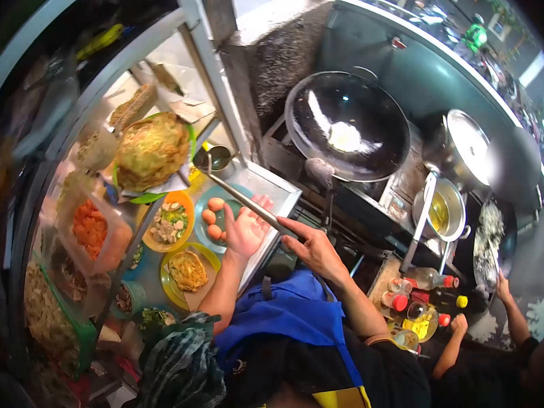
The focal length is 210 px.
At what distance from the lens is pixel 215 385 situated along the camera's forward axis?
0.16 metres

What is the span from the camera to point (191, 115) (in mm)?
382

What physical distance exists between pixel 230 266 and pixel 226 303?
0.09 metres

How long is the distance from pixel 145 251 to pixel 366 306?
67.6 cm

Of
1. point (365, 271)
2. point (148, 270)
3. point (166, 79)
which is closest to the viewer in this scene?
point (166, 79)

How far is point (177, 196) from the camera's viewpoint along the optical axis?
66.2cm

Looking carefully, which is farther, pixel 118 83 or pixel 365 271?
pixel 365 271

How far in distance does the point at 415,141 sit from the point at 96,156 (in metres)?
1.15

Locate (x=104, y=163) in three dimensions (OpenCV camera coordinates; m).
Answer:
(-0.407, -0.103, 0.382)

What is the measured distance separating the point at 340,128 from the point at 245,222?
55.9 cm

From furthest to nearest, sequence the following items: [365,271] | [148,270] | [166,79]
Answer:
[365,271]
[148,270]
[166,79]

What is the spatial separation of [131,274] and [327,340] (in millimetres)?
690

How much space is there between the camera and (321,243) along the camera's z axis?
36.6 centimetres

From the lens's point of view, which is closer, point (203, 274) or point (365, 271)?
point (203, 274)

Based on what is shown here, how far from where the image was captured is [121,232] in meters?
0.33

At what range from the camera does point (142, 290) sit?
596mm

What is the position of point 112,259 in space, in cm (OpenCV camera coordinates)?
(-32.7, 11.1, 32.6)

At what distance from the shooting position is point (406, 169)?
0.70 m

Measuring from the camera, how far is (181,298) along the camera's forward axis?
59.1 cm

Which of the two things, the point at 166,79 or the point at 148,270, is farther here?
the point at 148,270

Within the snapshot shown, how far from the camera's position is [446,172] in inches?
23.67

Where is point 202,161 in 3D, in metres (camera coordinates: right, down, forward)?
(-0.189, -0.117, 0.546)

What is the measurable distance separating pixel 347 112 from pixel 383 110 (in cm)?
15.9
